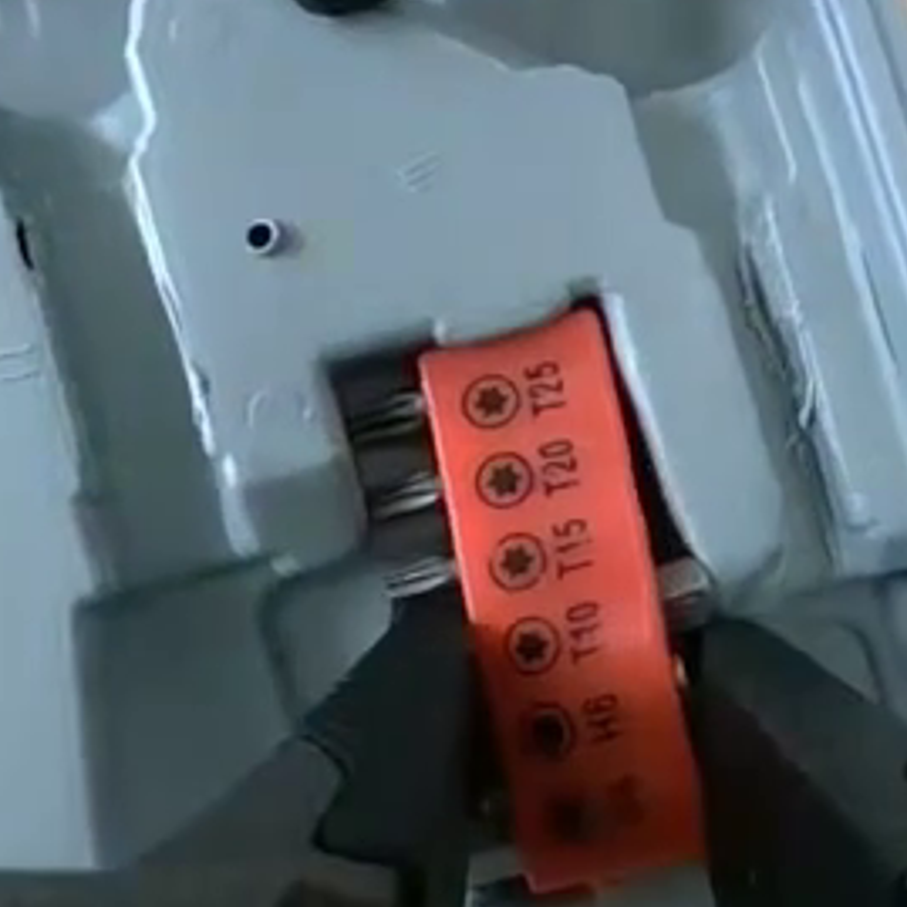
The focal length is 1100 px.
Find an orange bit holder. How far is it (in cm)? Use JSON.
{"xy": [544, 571], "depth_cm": 8.5}
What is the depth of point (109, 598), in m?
0.084
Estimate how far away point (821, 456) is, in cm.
9.3
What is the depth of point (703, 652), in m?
0.092
